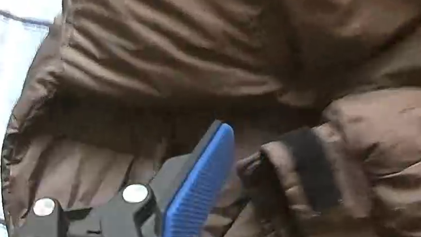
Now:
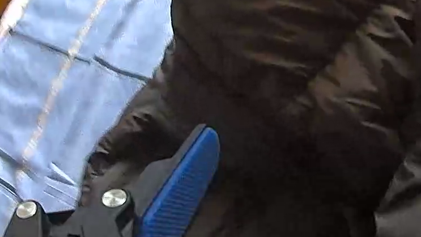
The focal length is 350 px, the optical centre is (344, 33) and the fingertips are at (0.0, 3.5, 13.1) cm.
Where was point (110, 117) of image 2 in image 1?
[18, 79]
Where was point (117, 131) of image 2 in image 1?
[24, 100]
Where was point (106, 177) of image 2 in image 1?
[26, 162]
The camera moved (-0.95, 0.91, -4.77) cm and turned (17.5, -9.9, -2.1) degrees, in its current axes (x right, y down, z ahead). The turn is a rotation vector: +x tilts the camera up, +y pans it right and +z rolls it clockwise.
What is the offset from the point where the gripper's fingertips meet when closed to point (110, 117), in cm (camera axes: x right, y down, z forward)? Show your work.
In image 1: (18, 79)
Lens distortion: too large to triangulate
Estimated depth ≈ 23.3 cm
Right of the camera ≈ -19.1 cm
Down from the camera ≈ 6.9 cm
Offset = (right, down, depth) - fingertips = (-19.1, 6.9, 23.3) - (0.0, 3.5, 13.1) = (-19.1, 3.4, 10.2) cm
Between the fingers? no
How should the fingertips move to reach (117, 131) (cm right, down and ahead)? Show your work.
In image 1: (24, 100)
Lens distortion: too large to triangulate
Estimated depth ≈ 19.5 cm
Right of the camera ≈ -15.5 cm
Down from the camera ≈ 6.7 cm
Offset = (right, down, depth) - fingertips = (-15.5, 6.7, 19.5) - (0.0, 3.5, 13.1) = (-15.5, 3.2, 6.4) cm
Between the fingers? no
